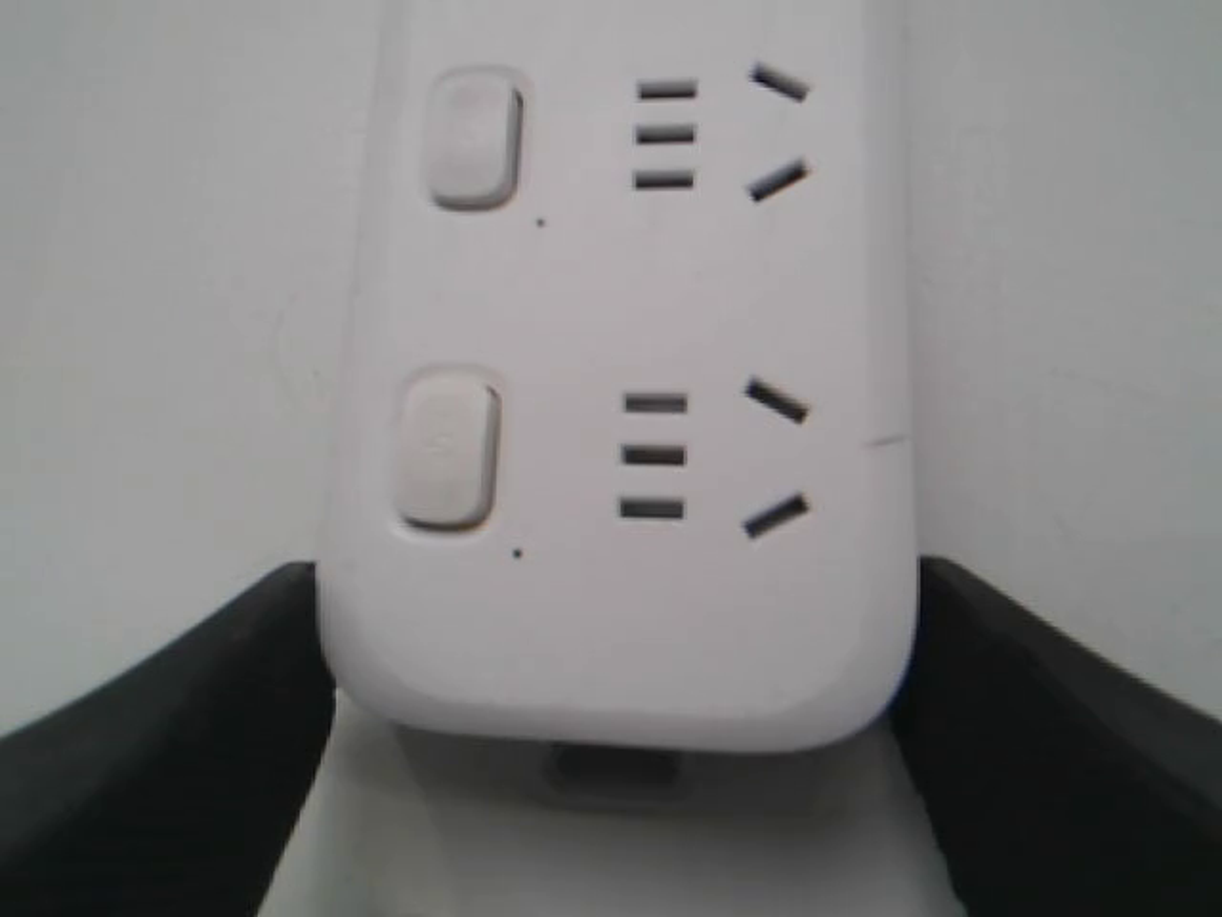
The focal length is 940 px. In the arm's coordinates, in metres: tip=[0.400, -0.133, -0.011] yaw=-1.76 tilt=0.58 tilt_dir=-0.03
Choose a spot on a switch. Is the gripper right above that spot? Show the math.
Switch: pixel (472, 134)
Spot straight below the gripper: (620, 666)
Offset right in the picture ≈ -0.018 m
Offset up in the picture ≈ 0.067 m
Picture right, in the arm's axes = (cos(yaw), sin(yaw)) = (cos(-1.76), sin(-1.76)) = (-0.188, -0.982)
Picture up, in the arm's axes = (-sin(yaw), cos(yaw)) = (0.982, -0.188)
Move = offset right × picture right + offset up × picture up = -0.018 × (-0.188, -0.982) + 0.067 × (0.982, -0.188) = (0.069, 0.005) m
Goal = tip + move = (0.400, -0.133) + (0.069, 0.005) = (0.469, -0.128) m
Distance to move = √(0.069² + 0.005²) = 0.069 m
Lined up (within 0.02 m)? 0.069 ≥ 0.02, so no
